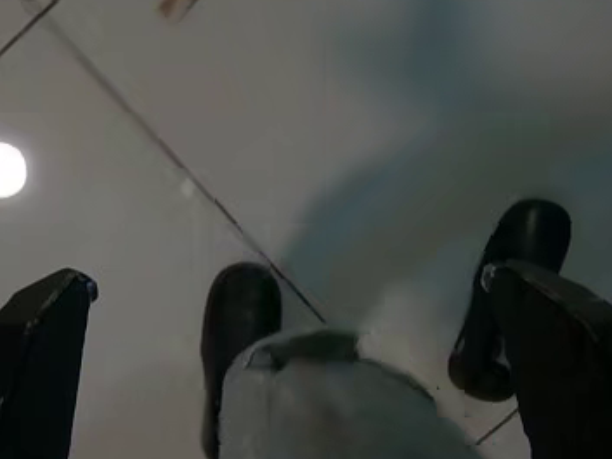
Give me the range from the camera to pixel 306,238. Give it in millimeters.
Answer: 641mm.
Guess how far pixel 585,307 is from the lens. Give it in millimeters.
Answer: Pixel 585,307 sits about 95mm away.
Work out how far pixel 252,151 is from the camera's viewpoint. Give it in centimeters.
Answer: That's 62cm.
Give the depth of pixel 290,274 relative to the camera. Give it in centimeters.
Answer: It's about 65cm away.
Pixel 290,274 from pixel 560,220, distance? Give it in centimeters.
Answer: The distance is about 24cm.
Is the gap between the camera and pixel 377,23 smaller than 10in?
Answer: No
